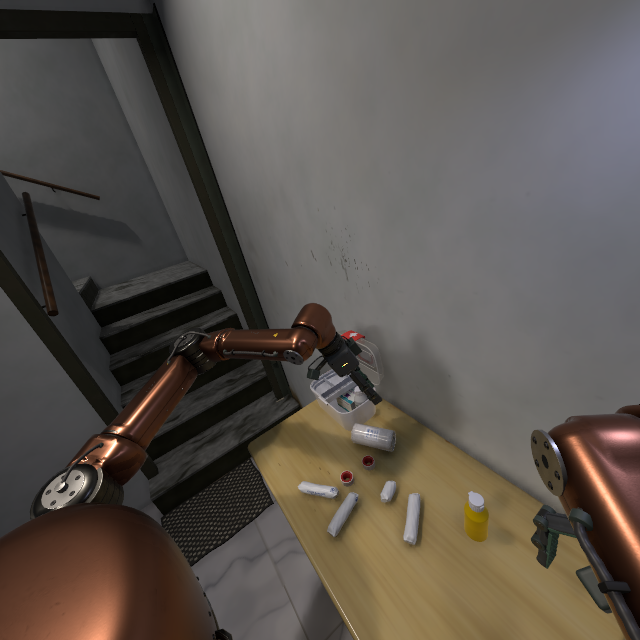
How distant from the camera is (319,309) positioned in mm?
644

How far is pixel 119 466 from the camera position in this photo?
545mm

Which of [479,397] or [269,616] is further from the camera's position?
[269,616]

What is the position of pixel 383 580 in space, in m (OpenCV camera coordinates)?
(0.122, 0.499, 0.550)

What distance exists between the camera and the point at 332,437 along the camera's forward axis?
34.53 inches

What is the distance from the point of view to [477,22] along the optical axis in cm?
36.7

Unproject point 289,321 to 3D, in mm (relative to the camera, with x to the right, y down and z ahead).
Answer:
(-153, 8, 1438)

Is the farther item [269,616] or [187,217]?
[187,217]

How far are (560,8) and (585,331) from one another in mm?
386

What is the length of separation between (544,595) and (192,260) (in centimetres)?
353.1

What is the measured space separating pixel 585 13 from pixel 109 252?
12.471ft

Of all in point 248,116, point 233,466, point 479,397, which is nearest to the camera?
point 479,397

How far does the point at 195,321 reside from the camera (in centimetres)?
250.0

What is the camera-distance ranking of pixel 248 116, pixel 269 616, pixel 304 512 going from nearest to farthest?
pixel 304 512 → pixel 248 116 → pixel 269 616

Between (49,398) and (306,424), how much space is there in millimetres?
1288

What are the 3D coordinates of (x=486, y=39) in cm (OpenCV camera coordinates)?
(21.3, -35.8, 36.7)

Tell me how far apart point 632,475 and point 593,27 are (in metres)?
0.42

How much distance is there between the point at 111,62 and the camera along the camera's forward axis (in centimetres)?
233.1

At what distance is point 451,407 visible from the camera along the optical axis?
71.7cm

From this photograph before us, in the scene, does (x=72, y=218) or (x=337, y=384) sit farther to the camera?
(x=72, y=218)

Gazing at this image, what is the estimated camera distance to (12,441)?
4.309 feet

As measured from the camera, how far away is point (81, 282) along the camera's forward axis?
274.9cm

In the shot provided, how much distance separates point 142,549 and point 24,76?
393.6 centimetres
